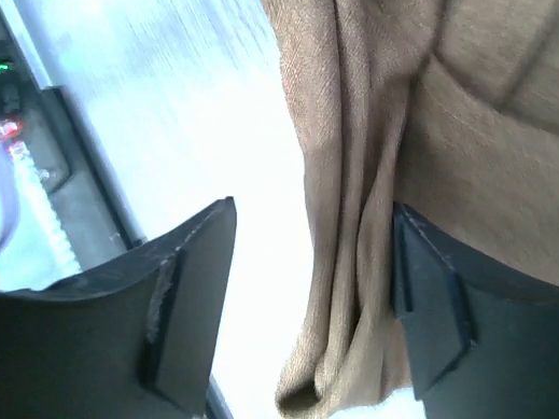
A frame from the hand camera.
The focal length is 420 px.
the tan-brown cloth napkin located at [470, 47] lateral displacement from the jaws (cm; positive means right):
5.1
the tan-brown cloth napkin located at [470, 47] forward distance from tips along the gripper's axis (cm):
3.1
